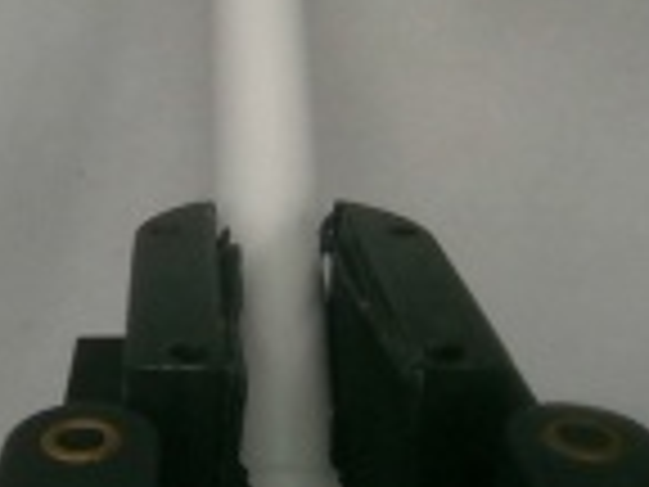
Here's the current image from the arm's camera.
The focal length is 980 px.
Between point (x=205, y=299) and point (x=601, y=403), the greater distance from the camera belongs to point (x=601, y=403).
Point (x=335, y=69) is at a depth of 17.8 cm.
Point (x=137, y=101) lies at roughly 17.0 cm from the camera.
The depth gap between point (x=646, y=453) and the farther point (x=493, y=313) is 9.7 cm.
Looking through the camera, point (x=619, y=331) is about 17.1 cm away.
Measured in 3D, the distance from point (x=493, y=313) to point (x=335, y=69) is 5.1 cm.
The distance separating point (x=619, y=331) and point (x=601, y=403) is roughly 1.3 cm.
